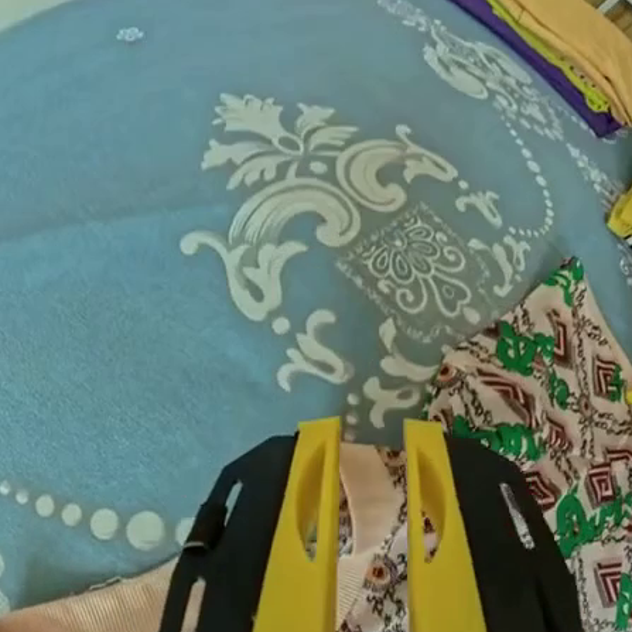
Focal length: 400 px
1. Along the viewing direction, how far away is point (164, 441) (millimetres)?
201 mm.
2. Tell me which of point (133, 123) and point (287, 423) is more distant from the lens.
Point (133, 123).
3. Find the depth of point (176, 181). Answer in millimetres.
272 mm.
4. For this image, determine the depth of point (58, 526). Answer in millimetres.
166 mm.
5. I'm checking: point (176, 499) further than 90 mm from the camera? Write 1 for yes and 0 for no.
1
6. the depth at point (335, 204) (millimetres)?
303 mm.
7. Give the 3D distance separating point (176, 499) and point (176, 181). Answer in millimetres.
208 mm.
